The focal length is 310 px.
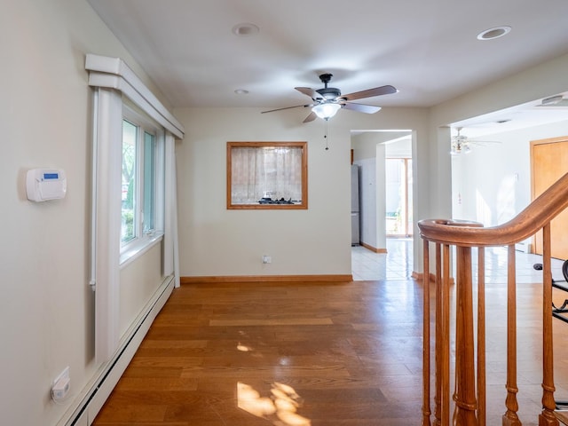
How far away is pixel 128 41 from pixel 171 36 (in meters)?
0.37

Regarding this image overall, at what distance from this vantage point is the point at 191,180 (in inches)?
176

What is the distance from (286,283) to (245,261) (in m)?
0.67

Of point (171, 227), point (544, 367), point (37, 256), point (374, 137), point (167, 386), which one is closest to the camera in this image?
point (544, 367)

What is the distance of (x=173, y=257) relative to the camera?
13.7 feet

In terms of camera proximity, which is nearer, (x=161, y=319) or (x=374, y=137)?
(x=161, y=319)

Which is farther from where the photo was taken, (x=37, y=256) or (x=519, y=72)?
(x=519, y=72)

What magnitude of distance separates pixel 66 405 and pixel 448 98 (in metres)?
4.83

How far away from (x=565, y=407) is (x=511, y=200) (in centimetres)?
639

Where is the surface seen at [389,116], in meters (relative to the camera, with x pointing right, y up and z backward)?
(1.53, 1.41, -4.55)

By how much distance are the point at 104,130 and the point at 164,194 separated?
2.06 meters

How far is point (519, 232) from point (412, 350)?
6.71ft

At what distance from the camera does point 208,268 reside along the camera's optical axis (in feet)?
14.9

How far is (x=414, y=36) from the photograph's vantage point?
244 cm

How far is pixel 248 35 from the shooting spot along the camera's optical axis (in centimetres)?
239

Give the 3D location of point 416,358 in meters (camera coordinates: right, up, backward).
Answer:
(1.04, -1.14, -2.45)

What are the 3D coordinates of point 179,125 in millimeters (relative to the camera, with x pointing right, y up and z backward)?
(-1334, 1119, -3994)

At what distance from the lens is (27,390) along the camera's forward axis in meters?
1.34

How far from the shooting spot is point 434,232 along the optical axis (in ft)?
3.35

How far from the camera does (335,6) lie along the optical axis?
204 centimetres

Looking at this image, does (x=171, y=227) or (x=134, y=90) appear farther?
(x=171, y=227)

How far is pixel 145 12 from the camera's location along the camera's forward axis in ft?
6.87

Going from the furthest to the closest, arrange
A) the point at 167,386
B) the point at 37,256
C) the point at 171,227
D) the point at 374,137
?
the point at 374,137 > the point at 171,227 > the point at 167,386 > the point at 37,256
